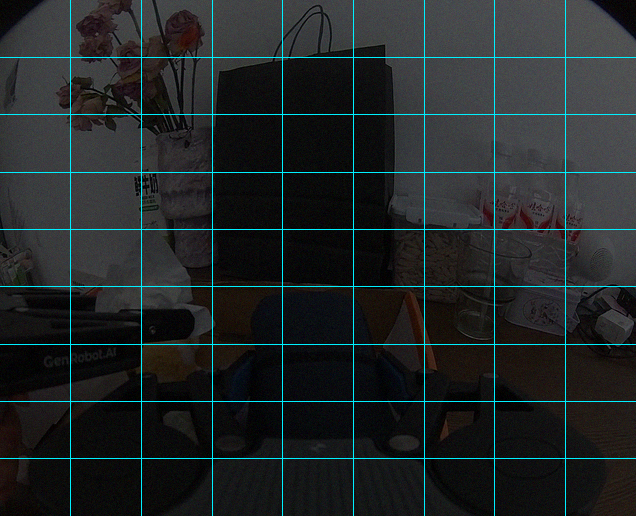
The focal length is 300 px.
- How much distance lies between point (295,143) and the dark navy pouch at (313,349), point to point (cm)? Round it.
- 31 centimeters
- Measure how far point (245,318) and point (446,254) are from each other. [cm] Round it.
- 25 centimeters
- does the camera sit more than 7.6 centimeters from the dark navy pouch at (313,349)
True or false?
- true
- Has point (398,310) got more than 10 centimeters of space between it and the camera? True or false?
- true
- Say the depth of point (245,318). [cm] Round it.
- 30 centimeters
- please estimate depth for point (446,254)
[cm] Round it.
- 34 centimeters
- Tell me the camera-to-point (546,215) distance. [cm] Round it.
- 32 centimeters
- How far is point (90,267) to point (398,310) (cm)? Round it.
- 108 centimeters
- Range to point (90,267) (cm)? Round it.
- 84 centimeters
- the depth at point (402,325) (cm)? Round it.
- 25 centimeters
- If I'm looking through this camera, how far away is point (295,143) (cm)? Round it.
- 35 centimeters
